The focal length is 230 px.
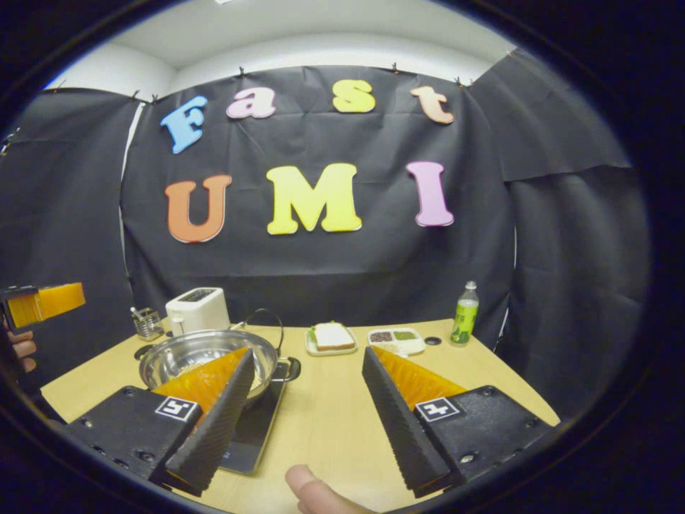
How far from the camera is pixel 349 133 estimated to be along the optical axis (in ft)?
2.794

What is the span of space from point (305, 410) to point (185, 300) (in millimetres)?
481

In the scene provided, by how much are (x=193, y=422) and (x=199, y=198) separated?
0.966 metres

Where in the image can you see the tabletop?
[491,370]

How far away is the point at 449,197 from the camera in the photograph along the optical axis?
87.2cm

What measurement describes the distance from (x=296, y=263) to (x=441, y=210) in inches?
25.20

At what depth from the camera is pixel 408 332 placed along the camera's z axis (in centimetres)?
68.1

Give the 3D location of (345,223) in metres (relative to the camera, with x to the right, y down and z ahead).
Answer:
(0.015, -0.150, 0.890)

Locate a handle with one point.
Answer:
[291,370]

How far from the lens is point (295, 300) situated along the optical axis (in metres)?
0.883

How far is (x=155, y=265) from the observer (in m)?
0.741

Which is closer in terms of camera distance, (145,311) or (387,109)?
(145,311)

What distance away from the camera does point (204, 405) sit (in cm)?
6.5

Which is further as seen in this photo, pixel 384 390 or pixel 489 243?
pixel 489 243

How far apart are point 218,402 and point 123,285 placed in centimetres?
105.0

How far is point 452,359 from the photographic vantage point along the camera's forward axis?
1.693ft

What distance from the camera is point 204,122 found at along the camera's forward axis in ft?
2.472

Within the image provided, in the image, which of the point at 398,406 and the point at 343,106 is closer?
the point at 398,406

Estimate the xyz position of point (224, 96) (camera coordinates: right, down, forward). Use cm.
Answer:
(-54.1, -93.6, 75.9)
